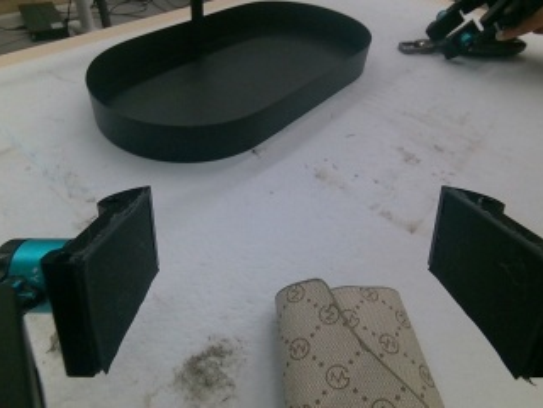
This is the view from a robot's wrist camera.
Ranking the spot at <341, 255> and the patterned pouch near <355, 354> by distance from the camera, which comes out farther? The spot at <341, 255>
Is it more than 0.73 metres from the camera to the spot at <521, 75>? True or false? False
